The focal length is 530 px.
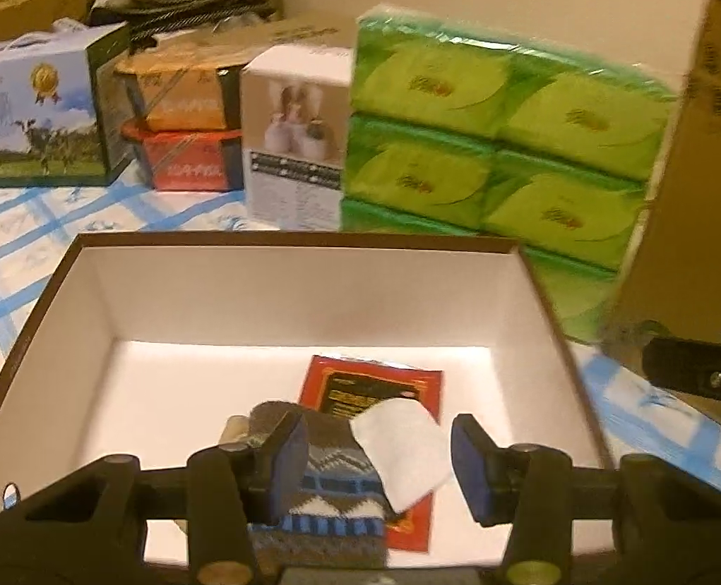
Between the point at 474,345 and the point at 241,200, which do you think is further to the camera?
the point at 241,200

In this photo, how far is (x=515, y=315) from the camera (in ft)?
1.260

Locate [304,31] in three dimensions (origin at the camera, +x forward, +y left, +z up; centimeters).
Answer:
(103.8, 12.5, 56.4)

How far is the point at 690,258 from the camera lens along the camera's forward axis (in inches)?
13.98

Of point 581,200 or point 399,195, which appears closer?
point 581,200

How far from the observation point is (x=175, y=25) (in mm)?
1035

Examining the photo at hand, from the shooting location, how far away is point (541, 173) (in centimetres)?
40.5

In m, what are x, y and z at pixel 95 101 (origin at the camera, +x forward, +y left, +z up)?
(0.581, 0.340, 0.244)

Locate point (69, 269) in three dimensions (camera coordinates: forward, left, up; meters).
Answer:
(0.349, 0.216, 0.018)

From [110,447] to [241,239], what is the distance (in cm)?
19.0

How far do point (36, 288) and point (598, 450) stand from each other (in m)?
0.536

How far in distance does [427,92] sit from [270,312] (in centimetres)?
22.0

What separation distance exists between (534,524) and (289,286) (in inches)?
13.54

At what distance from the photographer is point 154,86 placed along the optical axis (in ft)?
1.812

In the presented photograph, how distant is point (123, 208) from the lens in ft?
2.010

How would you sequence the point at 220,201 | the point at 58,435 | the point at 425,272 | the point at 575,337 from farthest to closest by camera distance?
the point at 220,201 → the point at 575,337 → the point at 425,272 → the point at 58,435

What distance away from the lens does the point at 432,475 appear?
35.4 centimetres

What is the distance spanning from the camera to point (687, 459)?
1.173ft

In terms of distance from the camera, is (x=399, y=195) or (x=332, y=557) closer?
(x=332, y=557)

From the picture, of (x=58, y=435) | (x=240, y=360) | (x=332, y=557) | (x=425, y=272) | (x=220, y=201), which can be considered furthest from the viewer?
(x=220, y=201)

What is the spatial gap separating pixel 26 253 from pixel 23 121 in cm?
20.5

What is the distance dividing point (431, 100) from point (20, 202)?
1.907 feet

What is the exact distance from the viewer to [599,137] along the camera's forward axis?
37.0 centimetres
